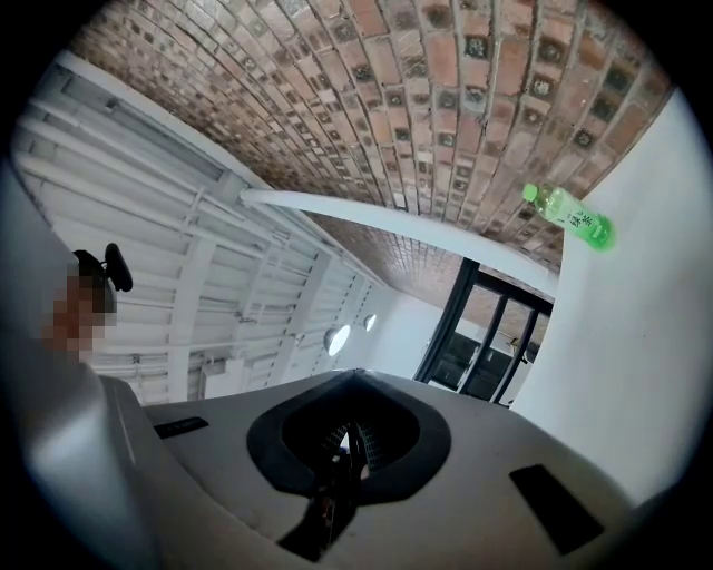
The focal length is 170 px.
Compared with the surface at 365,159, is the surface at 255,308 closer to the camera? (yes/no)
No
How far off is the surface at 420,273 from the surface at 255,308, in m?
2.30
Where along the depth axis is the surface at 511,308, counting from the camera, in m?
1.49
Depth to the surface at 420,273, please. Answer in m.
2.08
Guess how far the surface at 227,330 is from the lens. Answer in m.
1.98
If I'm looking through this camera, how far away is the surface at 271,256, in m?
1.96
